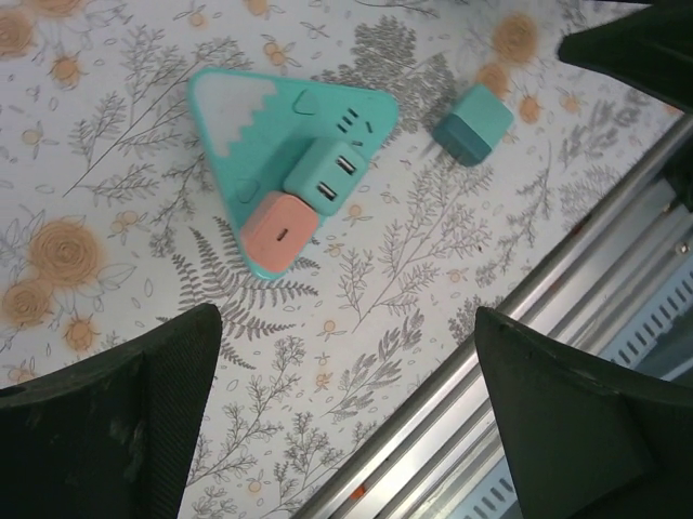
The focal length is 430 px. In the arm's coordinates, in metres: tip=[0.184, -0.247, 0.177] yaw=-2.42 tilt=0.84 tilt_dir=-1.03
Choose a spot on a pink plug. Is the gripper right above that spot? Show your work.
Pink plug: at (283, 224)
Where the gripper would land: (302, 275)
Error right in the picture ≈ -0.018 m
Error up in the picture ≈ 0.034 m
Picture right, in the arm's axes = (cos(yaw), sin(yaw)) = (cos(-2.42), sin(-2.42)) = (-0.751, -0.661)
Picture up, in the arm's axes = (-sin(yaw), cos(yaw)) = (0.661, -0.751)
Move = error right * picture right + error up * picture up = -0.018 * (-0.751, -0.661) + 0.034 * (0.661, -0.751) = (0.036, -0.014) m
Target = tip + move = (0.184, -0.247) + (0.036, -0.014) = (0.220, -0.261) m
Distance to move = sqrt(0.036^2 + (-0.014)^2) = 0.039 m
Lined up (within 0.02 m)? 0.039 >= 0.02, so no
